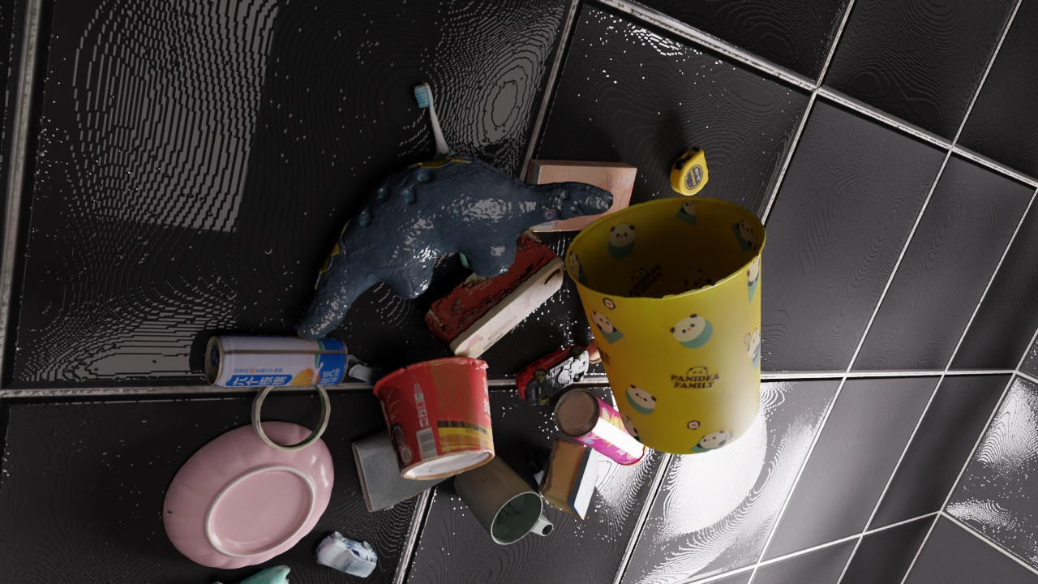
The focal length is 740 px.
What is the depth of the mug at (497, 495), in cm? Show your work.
Endpoints: (488, 462), (545, 536)
Physical size: about 13.0 cm
Size in pixels = sqrt((545 - 488)^2 + (536 - 462)^2) = 93 px
Depth = focal length * physical size / size in pixels = 740 * 13.0 / 93 = 103.4 cm
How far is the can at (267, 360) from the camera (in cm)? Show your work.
Endpoints: (204, 360), (347, 360)
Physical size: about 14.9 cm
Size in pixels = 347 - 204 = 143 px
Depth = focal length * physical size / size in pixels = 740 * 14.9 / 143 = 77.1 cm
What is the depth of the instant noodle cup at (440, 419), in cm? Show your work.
Endpoints: (433, 359), (433, 479)
Physical size: about 13.8 cm
Size in pixels = 479 - 359 = 120 px
Depth = focal length * physical size / size in pixels = 740 * 13.8 / 120 = 85.1 cm
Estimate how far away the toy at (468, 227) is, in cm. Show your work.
Endpoints: (305, 313), (612, 205)
Physical size: about 33.8 cm
Size in pixels = sqrt((612 - 305)^2 + (313 - 205)^2) = 325 px
Depth = focal length * physical size / size in pixels = 740 * 33.8 / 325 = 77.0 cm
